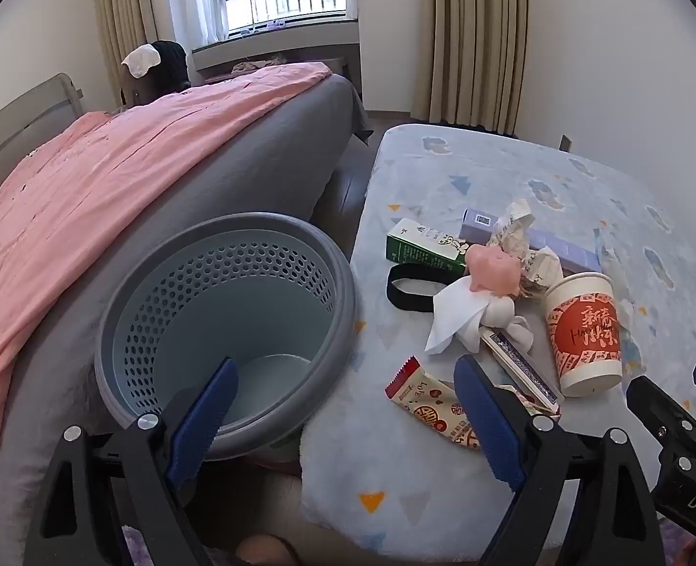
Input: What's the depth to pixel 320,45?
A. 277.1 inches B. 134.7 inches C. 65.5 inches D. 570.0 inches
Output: C.
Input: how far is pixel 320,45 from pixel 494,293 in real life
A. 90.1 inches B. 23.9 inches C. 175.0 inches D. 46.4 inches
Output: A.
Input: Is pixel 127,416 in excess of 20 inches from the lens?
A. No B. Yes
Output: A.
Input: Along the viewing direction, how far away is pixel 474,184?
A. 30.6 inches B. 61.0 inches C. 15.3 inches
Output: C.
